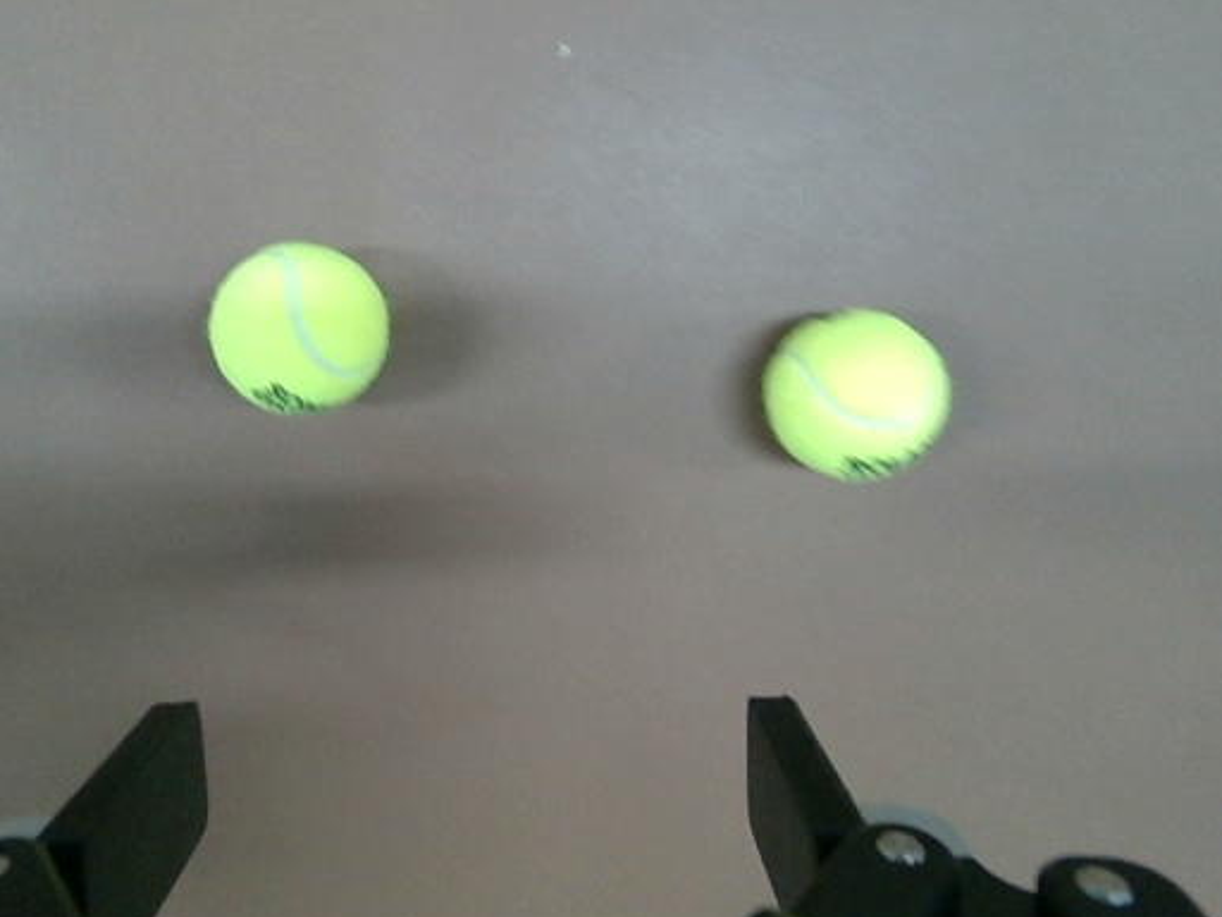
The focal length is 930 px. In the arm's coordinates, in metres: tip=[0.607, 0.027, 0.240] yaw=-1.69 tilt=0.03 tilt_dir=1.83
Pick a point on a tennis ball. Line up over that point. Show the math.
Tennis ball: pixel (297, 316)
Where the gripper would land: (524, 446)
Offset right in the image ~ -0.081 m
Offset up in the image ~ 0.062 m
Image right, in the arm's axes = (cos(yaw), sin(yaw)) = (cos(-1.69), sin(-1.69)) = (-0.119, -0.993)
Image up, in the arm's axes = (-sin(yaw), cos(yaw)) = (0.993, -0.119)
Move = offset right * image right + offset up * image up = -0.081 * (-0.119, -0.993) + 0.062 * (0.993, -0.119) = (0.071, 0.073) m
Goal = tip + move = (0.607, 0.027) + (0.071, 0.073) = (0.678, 0.100) m
Distance to move = sqrt(0.071**2 + 0.073**2) = 0.102 m
Already lined up (within 0.02 m)? 0.102 >= 0.02, so no
